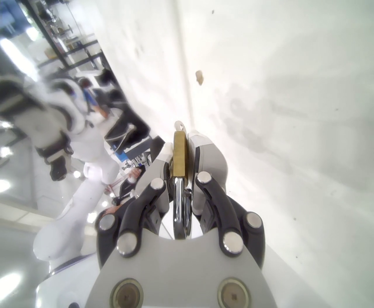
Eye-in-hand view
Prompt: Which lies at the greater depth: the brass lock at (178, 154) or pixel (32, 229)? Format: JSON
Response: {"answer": "pixel (32, 229)"}

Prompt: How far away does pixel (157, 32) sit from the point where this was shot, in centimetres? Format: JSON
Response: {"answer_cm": 14.4}

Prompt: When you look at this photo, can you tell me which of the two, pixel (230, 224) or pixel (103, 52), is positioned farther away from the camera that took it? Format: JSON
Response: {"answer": "pixel (103, 52)"}

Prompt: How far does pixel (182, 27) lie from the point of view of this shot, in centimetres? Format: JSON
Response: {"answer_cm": 11.6}

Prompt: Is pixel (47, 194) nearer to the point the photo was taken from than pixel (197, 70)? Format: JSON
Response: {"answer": false}

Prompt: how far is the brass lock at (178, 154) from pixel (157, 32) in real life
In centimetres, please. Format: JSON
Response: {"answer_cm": 13.8}

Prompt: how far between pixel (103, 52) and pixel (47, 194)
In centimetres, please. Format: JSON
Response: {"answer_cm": 439.7}

